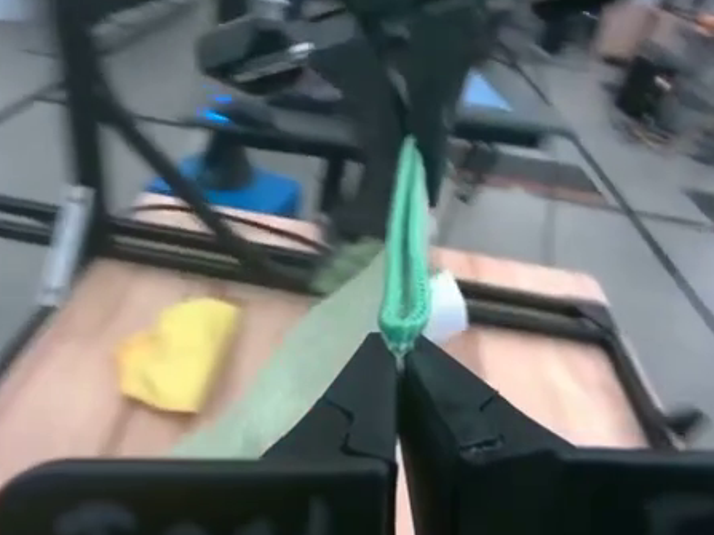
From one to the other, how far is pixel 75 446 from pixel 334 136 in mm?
685

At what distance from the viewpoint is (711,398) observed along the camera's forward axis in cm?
204.0

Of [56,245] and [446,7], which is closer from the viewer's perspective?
[446,7]

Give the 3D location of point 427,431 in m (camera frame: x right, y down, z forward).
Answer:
(0.010, 0.024, 0.076)

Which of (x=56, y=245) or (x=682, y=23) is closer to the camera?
(x=56, y=245)

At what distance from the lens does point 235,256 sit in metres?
0.701

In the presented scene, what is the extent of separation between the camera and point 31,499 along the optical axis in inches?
1.34

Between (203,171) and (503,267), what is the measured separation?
622mm

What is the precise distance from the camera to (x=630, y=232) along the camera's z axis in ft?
9.898

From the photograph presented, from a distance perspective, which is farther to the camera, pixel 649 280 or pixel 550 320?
pixel 649 280

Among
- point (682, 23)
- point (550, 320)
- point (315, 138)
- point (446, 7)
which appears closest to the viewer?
point (446, 7)

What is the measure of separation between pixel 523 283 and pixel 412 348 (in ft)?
2.510

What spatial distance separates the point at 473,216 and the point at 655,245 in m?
1.050

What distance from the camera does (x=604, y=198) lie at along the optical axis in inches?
130.36

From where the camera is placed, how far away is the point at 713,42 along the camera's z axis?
411.6 cm

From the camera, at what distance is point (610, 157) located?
12.675 feet

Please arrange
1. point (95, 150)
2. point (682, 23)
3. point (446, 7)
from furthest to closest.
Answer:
1. point (682, 23)
2. point (95, 150)
3. point (446, 7)

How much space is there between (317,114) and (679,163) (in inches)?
156.41

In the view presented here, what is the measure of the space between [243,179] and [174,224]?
1.193 feet

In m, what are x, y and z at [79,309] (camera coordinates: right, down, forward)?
(-0.336, 0.050, 0.610)

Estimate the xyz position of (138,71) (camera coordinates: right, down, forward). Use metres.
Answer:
(-1.573, -1.410, 3.621)

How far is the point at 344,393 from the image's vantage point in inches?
2.98

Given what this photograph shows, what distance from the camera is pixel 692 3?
4.265 m
